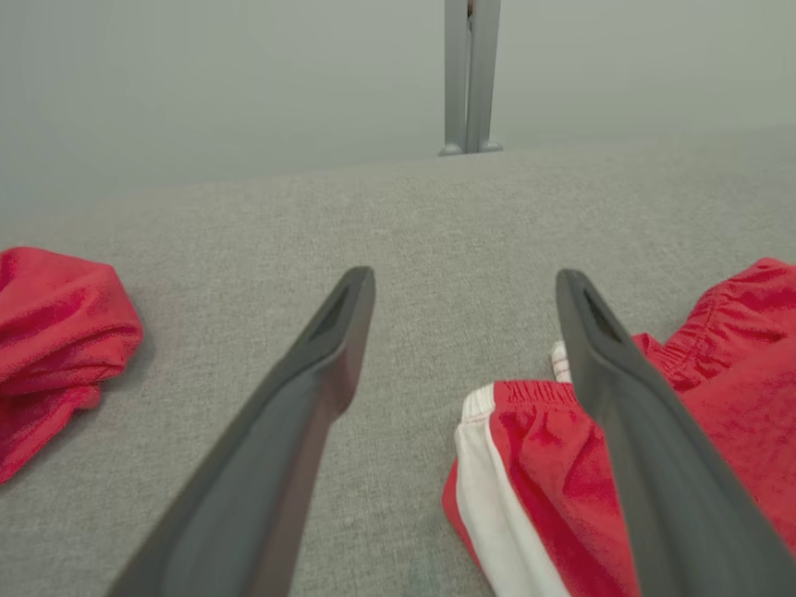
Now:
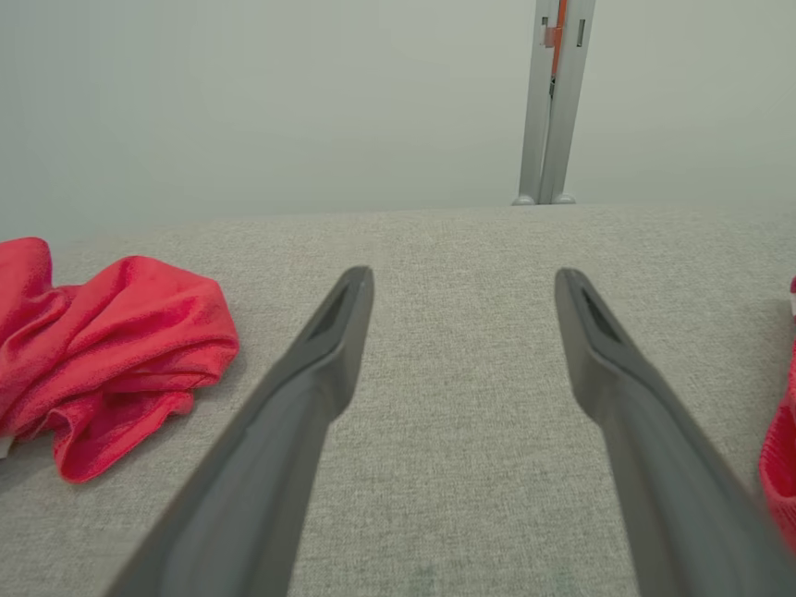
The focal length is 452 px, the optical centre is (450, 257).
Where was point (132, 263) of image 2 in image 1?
[15, 256]
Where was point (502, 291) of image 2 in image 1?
[420, 248]
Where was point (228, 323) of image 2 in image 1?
[128, 310]
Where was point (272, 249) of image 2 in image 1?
[176, 223]
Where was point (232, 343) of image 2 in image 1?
[134, 329]
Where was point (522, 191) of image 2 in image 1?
[449, 140]
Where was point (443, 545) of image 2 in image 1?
[366, 501]
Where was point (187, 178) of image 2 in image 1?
[81, 149]
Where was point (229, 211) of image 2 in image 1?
[136, 181]
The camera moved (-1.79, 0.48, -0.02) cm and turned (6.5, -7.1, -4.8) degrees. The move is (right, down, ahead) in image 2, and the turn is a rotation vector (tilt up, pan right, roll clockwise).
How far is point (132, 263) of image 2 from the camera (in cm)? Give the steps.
Match in image 1: (15, 256)
Lens distortion: too large to triangulate
Estimated depth ≈ 25.7 cm
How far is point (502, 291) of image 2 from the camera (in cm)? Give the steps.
Match in image 1: (420, 248)
Lens distortion: small
Corrected for the turn = (420, 248) rotated by (-6.5, 7.1, 4.8) degrees = (475, 299)
Parallax in x = 475 − 502 = -27 px
Pixels from centre = 475 − 450 = 25 px
Depth = (focal length × move right − pixels from centre × move ahead) / parallax = (452 × (-1.79) − 25 × (-0.02)) / (-27) = (-809.08 − (-0.5)) / (-27) = -808.58 / (-27) = 29.9 cm
